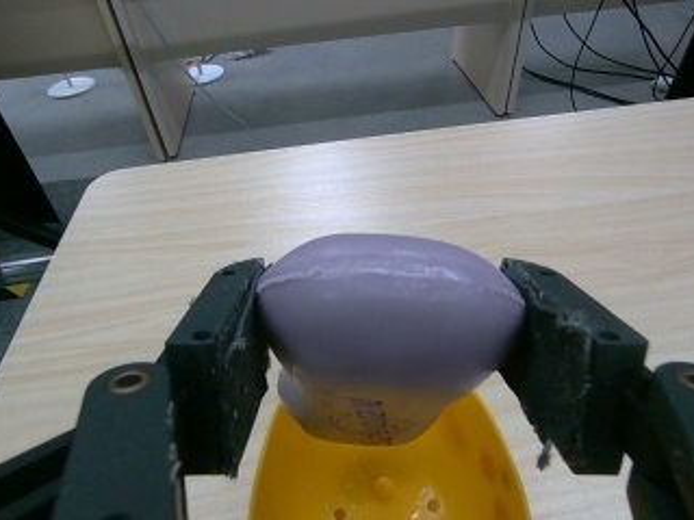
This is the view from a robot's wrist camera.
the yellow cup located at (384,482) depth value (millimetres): 163
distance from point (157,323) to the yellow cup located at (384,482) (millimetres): 155
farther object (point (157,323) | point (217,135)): point (217,135)
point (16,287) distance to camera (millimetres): 1153
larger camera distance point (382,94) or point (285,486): point (382,94)
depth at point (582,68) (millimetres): 1731
